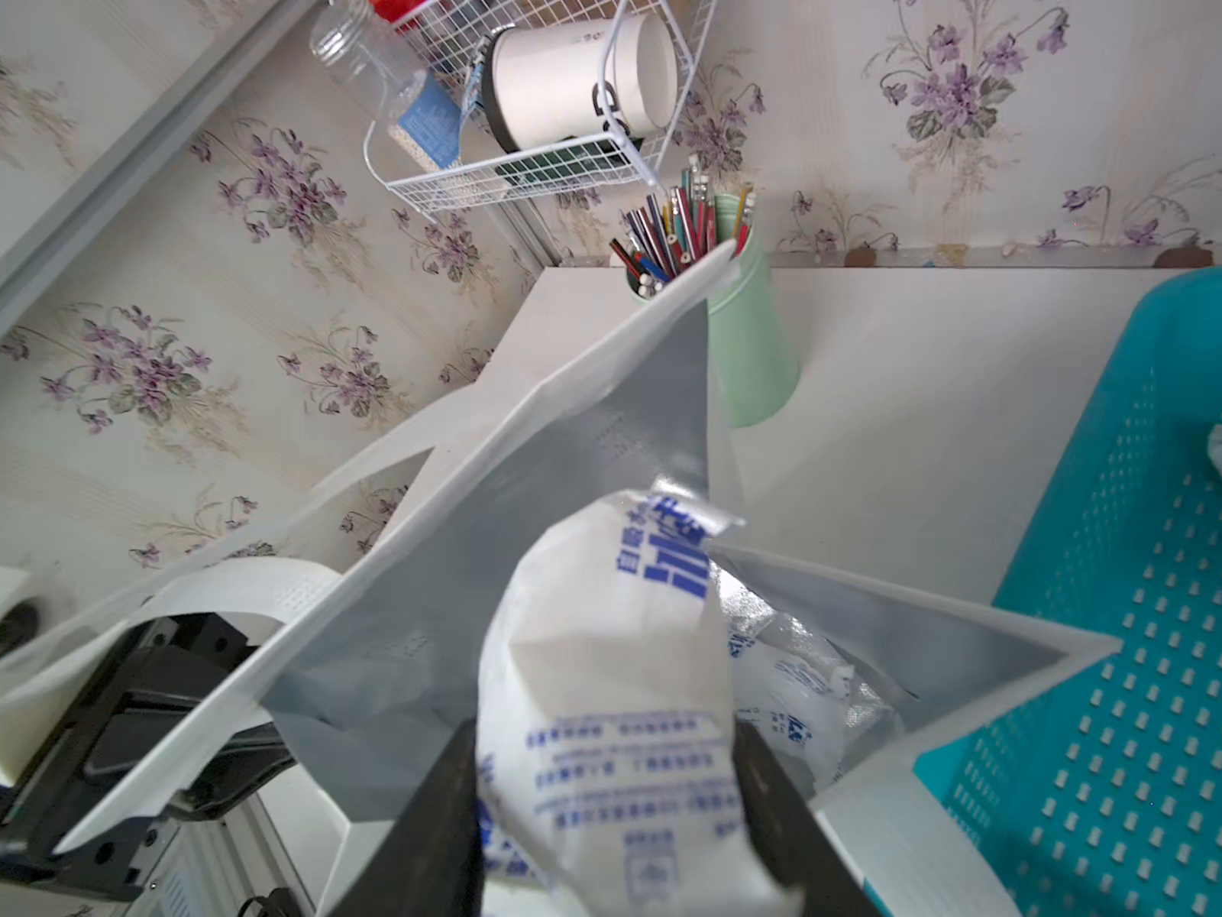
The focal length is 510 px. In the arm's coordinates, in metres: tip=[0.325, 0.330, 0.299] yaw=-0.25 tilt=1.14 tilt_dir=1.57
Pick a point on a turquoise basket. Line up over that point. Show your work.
Turquoise basket: at (1139, 797)
Where the gripper would land: (600, 749)
Error right in the image ≈ 0.146 m
Error up in the image ≈ 0.006 m, after correcting for the viewing angle (in raw pixels, the point is below the landing spot)
Image right, in the arm's axes = (cos(yaw), sin(yaw)) = (cos(-0.25), sin(-0.25)) = (0.969, -0.247)
Image up, in the arm's axes = (-sin(yaw), cos(yaw)) = (0.247, 0.969)
Move = error right * image right + error up * image up = 0.146 * (0.969, -0.247) + 0.006 * (0.247, 0.969) = (0.143, -0.030) m
Target = tip + move = (0.325, 0.330) + (0.143, -0.030) = (0.468, 0.300) m
Distance to move = sqrt(0.143^2 + (-0.030)^2) = 0.146 m
Lined up to begin with (within 0.02 m)? 0.146 >= 0.02, so no
